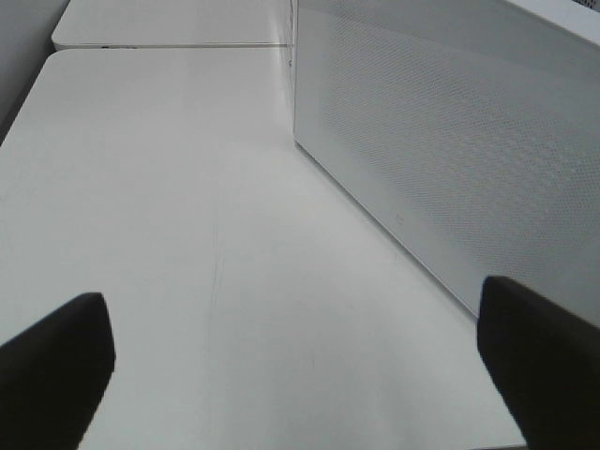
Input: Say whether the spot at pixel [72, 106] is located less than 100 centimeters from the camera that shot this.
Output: Yes.
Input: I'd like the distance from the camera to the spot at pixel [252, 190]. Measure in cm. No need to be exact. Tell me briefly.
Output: The distance from the camera to the spot at pixel [252, 190] is 51 centimeters.
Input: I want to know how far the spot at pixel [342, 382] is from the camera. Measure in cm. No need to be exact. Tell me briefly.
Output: Measured from the camera, the spot at pixel [342, 382] is 37 centimeters away.
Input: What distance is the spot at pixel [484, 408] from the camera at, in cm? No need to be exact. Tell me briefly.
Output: The camera is separated from the spot at pixel [484, 408] by 35 centimeters.
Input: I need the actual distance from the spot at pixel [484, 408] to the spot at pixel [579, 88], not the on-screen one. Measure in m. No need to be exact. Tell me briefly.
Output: Going straight from the spot at pixel [484, 408] to the spot at pixel [579, 88] covers 0.24 meters.
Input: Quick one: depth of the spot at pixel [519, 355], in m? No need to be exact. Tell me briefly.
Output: The camera is separated from the spot at pixel [519, 355] by 0.10 meters.
